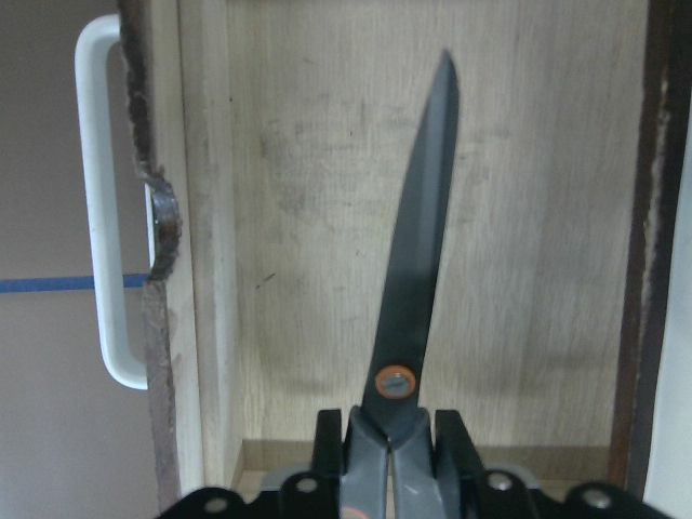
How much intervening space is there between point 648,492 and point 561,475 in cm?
10.1

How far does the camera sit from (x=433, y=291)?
0.421 feet

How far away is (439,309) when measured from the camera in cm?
26.4

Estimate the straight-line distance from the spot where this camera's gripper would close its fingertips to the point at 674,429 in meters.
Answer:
0.11

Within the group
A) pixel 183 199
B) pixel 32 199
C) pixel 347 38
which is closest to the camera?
pixel 183 199

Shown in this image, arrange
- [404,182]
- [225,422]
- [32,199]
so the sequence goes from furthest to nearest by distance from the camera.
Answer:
[32,199] → [225,422] → [404,182]

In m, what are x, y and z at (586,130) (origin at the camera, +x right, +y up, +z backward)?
(0.114, 0.062, -0.242)

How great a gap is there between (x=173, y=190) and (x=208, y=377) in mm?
91

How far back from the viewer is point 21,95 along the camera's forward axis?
1.113ft

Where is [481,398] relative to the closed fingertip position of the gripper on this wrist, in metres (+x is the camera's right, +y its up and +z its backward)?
(0.060, -0.019, -0.115)

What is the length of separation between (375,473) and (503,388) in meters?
0.15

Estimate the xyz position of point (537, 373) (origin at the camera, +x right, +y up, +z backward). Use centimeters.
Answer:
(10.1, -6.2, -27.1)

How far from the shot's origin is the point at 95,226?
0.22 m

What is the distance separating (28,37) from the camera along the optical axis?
0.33 metres

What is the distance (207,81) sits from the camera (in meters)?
0.22

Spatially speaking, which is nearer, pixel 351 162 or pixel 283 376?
pixel 351 162

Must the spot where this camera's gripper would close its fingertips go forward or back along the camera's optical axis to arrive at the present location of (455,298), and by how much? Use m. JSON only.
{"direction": "forward", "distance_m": 0.102}

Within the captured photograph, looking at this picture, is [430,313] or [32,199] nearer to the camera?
[430,313]

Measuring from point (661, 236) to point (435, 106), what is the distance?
0.342 ft

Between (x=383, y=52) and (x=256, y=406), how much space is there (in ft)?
0.65

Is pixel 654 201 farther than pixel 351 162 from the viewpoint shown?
No

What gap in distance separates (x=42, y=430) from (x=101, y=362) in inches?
3.00

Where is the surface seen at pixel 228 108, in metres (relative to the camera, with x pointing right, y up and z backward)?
(-0.059, 0.073, -0.243)

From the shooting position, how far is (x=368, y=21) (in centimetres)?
23.5

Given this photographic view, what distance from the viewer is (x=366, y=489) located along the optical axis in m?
0.14

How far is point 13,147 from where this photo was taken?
0.35 m

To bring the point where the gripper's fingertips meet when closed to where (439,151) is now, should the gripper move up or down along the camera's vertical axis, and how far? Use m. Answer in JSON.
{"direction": "up", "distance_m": 0.083}
